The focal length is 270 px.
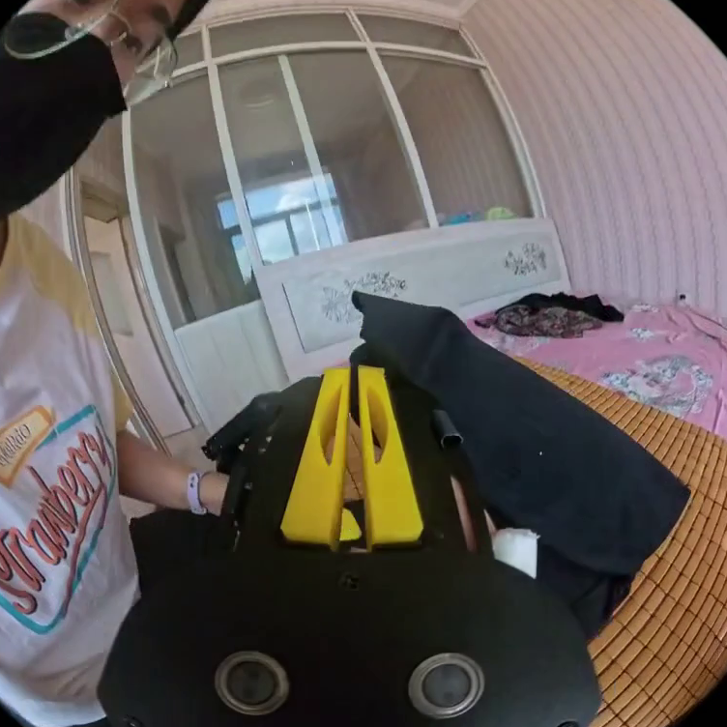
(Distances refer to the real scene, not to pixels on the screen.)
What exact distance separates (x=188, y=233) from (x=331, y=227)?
69.6cm

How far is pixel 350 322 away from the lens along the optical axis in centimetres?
116.0

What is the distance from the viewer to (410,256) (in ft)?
3.870

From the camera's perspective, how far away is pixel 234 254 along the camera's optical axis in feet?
3.718

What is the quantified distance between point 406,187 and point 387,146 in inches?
9.93

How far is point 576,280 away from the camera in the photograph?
1.403 m

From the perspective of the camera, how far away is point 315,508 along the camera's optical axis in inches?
2.43

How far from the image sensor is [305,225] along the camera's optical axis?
1.165 meters

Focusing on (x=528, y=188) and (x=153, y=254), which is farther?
(x=528, y=188)

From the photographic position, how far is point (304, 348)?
3.709 ft

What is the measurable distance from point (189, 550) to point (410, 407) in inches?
15.55

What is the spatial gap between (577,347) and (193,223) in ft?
5.451

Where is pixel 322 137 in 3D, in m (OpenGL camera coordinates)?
(-0.187, 1.119, -1.068)

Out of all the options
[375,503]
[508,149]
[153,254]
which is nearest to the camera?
[375,503]

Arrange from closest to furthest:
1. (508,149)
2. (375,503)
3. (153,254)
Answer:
(375,503) < (153,254) < (508,149)

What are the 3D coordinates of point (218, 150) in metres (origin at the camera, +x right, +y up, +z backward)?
(-0.689, 1.041, -0.960)

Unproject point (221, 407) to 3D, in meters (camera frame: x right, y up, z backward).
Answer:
(-0.717, -0.223, -1.254)

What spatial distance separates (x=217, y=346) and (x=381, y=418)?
1297 mm

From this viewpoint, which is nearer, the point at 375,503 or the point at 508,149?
the point at 375,503

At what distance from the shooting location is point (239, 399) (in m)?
1.266

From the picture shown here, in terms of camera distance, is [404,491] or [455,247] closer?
[404,491]

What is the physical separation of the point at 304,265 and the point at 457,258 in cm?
73.6

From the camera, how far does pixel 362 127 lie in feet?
3.608
